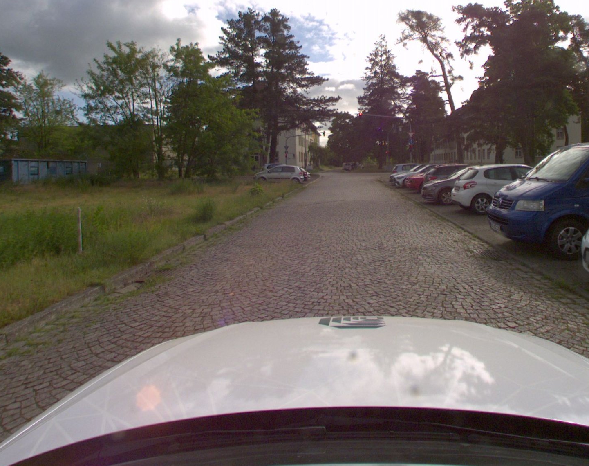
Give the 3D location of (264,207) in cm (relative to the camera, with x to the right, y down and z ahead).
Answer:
(-103, -97, 1506)

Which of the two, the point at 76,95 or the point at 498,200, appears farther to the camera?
the point at 76,95

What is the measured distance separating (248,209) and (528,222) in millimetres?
9032

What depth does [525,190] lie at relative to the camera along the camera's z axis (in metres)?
6.32

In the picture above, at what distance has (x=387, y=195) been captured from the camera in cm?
1858

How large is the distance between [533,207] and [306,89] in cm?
4671

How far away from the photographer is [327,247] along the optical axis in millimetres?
7430

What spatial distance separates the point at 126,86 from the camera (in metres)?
28.6

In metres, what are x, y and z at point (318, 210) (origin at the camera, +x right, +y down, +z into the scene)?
(0.85, -0.73, 13.07)

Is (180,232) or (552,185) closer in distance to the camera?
(552,185)

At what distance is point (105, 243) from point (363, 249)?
441 centimetres

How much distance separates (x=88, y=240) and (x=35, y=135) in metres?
61.8

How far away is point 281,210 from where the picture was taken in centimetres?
1374

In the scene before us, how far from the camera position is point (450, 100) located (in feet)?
144

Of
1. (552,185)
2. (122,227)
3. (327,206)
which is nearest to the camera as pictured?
(552,185)

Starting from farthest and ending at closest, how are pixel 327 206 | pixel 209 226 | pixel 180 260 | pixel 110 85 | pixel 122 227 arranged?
pixel 110 85
pixel 327 206
pixel 209 226
pixel 122 227
pixel 180 260

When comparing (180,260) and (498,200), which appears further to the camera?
(180,260)

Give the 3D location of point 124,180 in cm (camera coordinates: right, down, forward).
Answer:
(-981, -318, 2467)

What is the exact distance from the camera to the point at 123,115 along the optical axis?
29.1m

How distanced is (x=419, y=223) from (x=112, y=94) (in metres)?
23.7

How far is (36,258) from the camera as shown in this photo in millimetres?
6599

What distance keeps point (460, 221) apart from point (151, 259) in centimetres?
758

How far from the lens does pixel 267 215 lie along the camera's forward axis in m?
12.8
